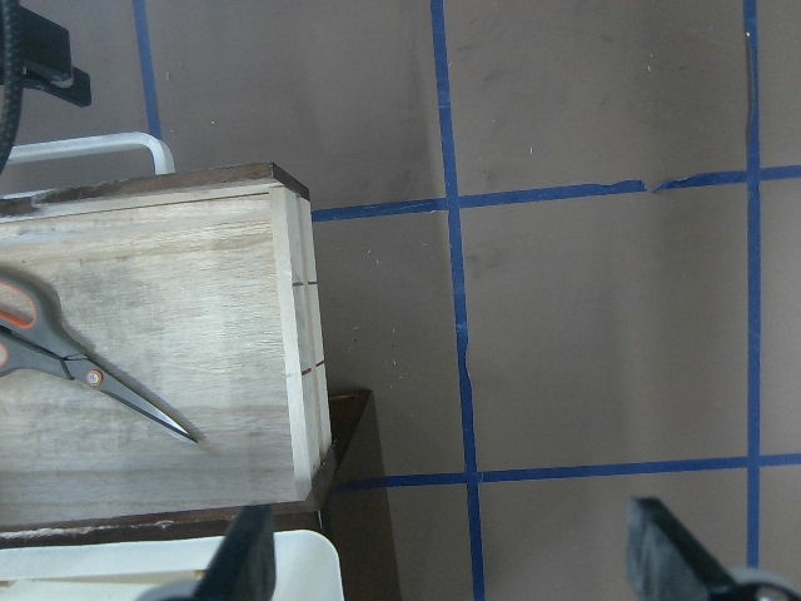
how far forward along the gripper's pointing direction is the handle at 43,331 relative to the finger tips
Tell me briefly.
224 millimetres ahead.
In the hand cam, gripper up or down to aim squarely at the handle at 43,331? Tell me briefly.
It's up.
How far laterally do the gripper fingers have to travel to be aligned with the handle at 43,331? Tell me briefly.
253 millimetres left, roughly.
